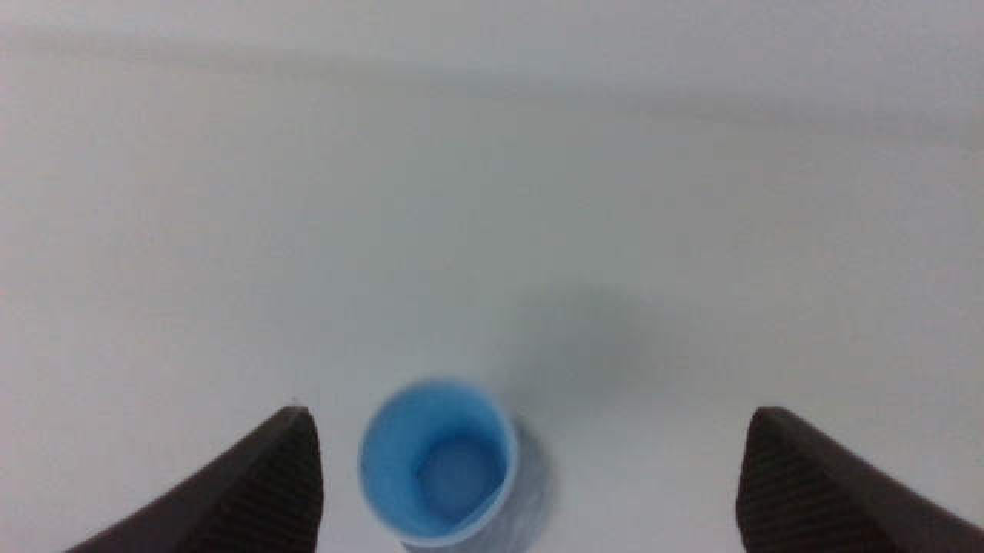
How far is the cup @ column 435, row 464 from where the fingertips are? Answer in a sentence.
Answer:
The Euclidean distance from the gripper fingertips to the cup @ column 435, row 464 is 26.1 centimetres.
